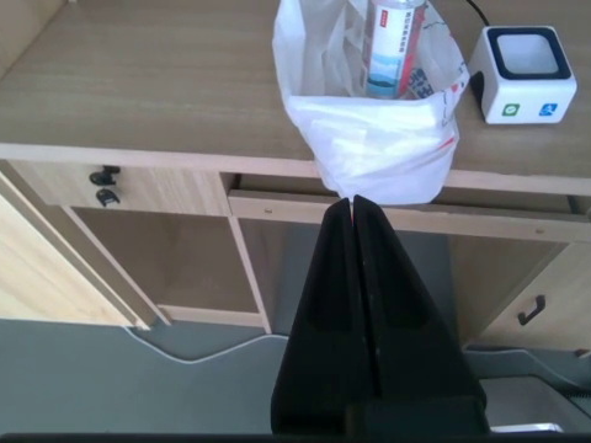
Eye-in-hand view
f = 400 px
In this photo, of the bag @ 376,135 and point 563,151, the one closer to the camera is the bag @ 376,135.
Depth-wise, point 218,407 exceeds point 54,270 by 177 mm.
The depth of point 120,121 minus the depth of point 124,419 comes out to -423 mm.
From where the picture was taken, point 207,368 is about 969 mm away.
